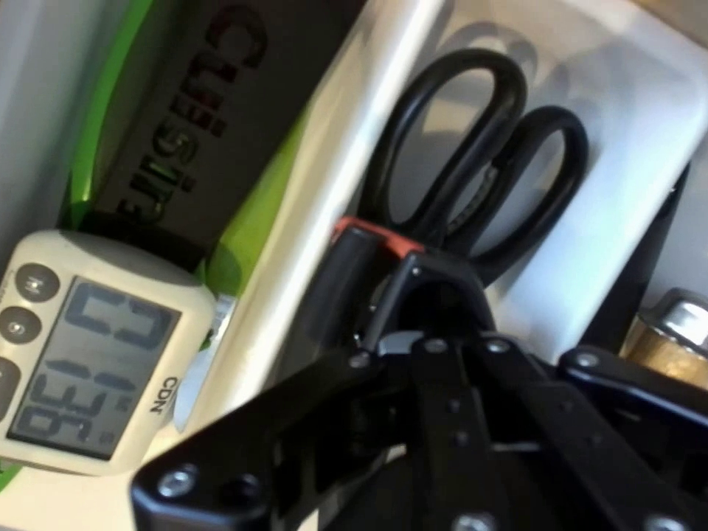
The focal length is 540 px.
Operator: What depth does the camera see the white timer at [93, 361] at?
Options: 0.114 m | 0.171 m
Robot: 0.171 m
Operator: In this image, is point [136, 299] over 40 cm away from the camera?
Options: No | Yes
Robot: No
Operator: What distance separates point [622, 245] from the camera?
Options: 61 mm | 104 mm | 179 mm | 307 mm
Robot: 179 mm
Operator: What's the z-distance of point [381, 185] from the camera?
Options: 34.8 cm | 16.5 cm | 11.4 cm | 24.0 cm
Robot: 16.5 cm
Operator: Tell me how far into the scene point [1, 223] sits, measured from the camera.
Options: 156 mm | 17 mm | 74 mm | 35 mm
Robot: 156 mm
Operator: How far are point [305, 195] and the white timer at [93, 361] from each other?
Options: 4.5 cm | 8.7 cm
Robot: 8.7 cm
